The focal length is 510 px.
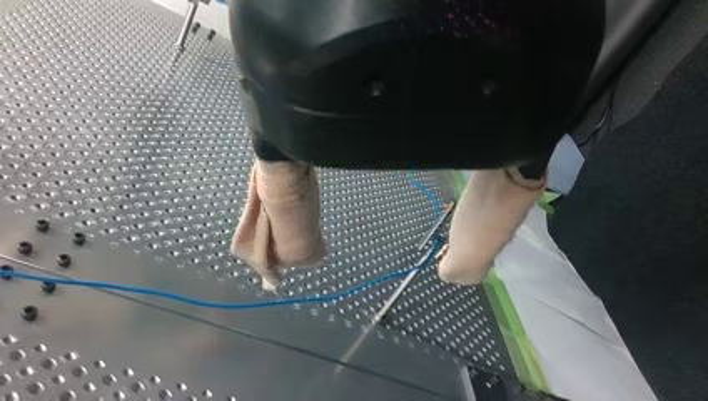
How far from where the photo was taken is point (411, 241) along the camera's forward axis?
0.746 m

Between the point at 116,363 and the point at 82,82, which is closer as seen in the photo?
the point at 116,363

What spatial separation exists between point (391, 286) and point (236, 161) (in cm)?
26.1

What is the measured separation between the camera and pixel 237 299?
18.96 inches

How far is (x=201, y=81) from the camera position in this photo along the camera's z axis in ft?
2.632

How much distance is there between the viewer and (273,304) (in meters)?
0.500

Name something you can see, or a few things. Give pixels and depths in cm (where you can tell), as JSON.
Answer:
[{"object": "thin post", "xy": [399, 289], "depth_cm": 54.3}, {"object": "blue cable", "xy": [201, 303]}]

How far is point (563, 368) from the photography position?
2.263 ft

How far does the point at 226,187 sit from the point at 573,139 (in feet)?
4.249

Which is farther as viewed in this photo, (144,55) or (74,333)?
(144,55)

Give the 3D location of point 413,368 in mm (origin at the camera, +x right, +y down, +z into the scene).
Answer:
(56, 160, 533)

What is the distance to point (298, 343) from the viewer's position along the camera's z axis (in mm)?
478

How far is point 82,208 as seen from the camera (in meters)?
0.473

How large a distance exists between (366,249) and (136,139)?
31.0cm

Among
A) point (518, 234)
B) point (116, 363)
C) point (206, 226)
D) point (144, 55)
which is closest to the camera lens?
point (116, 363)

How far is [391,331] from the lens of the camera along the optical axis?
0.561 meters

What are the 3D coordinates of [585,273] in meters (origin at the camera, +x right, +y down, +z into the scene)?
(0.466, 0.118, 1.052)

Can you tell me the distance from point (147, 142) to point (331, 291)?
0.922ft
